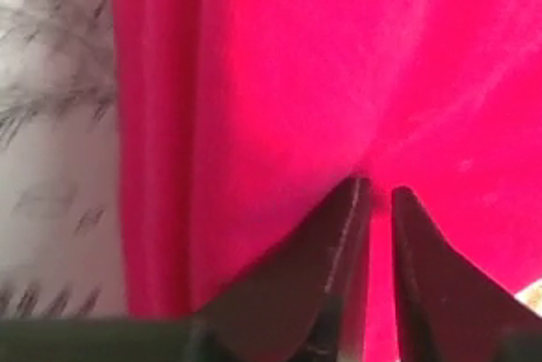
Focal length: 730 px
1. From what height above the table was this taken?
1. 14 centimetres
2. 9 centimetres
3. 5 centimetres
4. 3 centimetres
2
